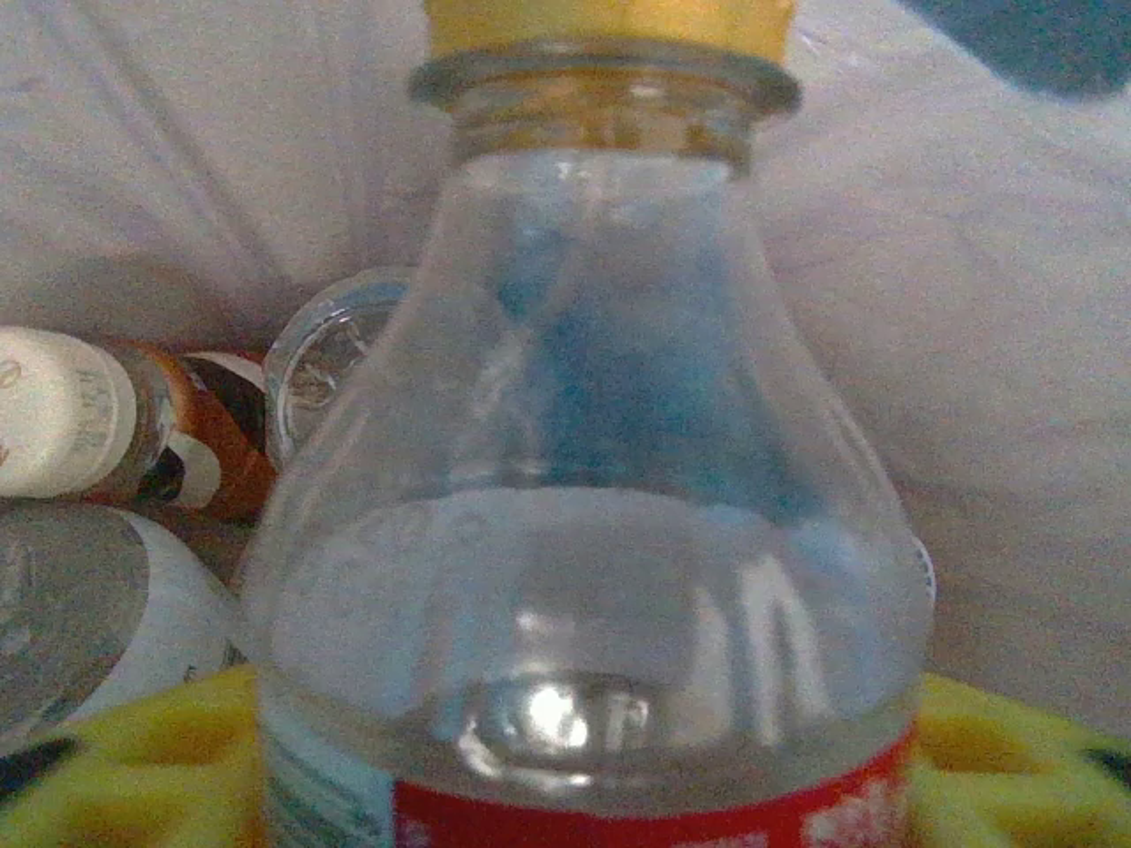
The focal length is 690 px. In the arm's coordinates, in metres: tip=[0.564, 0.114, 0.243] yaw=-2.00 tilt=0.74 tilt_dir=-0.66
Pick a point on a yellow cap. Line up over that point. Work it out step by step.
Yellow cap: at (610, 25)
Spot straight below the gripper: (574, 675)
Error right in the picture: about -0.005 m (measured parallel to the ground, though from here the point appears right of the landing spot)
Error up in the picture: about 0.062 m
Picture right, in the arm's axes = (cos(yaw), sin(yaw)) = (cos(-2.00), sin(-2.00)) = (-0.416, -0.909)
Picture up, in the arm's axes = (-sin(yaw), cos(yaw)) = (0.909, -0.416)
Move = error right * picture right + error up * picture up = -0.005 * (-0.416, -0.909) + 0.062 * (0.909, -0.416) = (0.058, -0.021) m
Target = tip + move = (0.564, 0.114) + (0.058, -0.021) = (0.622, 0.093) m
Length of the move = sqrt(0.058^2 + (-0.021)^2) = 0.062 m
Lined up to begin with (within 0.02 m)? 0.062 >= 0.02, so no
